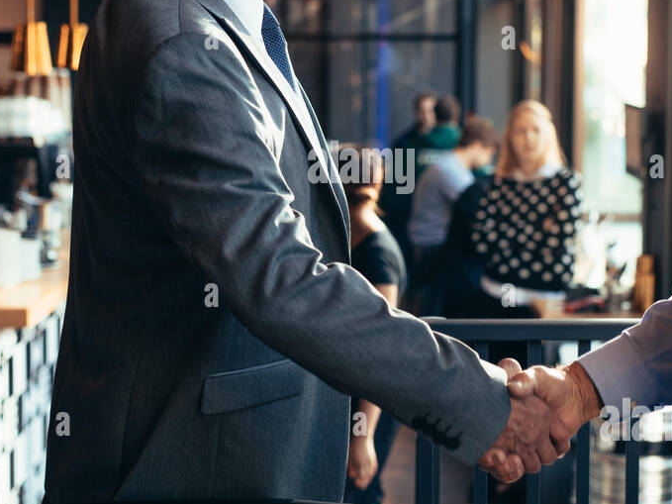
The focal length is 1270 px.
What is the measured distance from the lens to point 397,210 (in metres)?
8.01

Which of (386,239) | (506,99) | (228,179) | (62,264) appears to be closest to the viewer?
(228,179)

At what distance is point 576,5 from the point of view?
7.86 metres

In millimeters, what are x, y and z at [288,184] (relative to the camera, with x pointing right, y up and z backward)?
(-64, 91, -1713)

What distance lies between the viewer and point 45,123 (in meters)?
8.75

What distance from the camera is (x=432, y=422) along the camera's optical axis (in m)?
1.70

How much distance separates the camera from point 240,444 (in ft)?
5.56

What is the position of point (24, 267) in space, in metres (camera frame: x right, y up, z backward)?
(-1.01, -0.05, -4.15)

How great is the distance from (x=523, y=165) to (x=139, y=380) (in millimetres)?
4089

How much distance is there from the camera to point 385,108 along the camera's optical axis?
1218 cm

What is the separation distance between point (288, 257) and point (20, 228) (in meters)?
3.67

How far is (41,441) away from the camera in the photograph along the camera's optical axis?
4.32 meters

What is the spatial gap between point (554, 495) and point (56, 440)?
343 cm

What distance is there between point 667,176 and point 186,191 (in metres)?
3.04

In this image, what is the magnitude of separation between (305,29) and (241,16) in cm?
1052

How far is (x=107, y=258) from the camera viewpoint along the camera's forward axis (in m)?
1.68

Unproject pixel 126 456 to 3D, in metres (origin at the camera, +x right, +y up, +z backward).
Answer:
(-0.28, -0.27, -1.70)

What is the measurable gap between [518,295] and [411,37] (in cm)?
724

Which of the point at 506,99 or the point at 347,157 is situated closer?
the point at 347,157

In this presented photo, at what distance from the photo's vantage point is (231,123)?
159 centimetres

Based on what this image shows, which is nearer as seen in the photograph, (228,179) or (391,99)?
(228,179)

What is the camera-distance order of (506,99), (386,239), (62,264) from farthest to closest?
(506,99), (62,264), (386,239)

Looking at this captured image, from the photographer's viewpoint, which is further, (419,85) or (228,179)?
(419,85)
